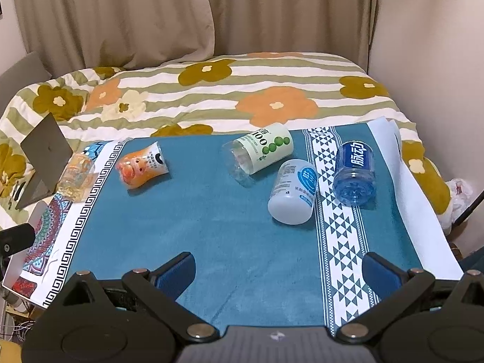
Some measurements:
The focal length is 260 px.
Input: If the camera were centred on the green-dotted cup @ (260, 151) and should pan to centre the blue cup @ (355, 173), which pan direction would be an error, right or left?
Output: left
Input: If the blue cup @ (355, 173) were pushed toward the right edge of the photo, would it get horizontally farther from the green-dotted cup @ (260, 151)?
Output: yes
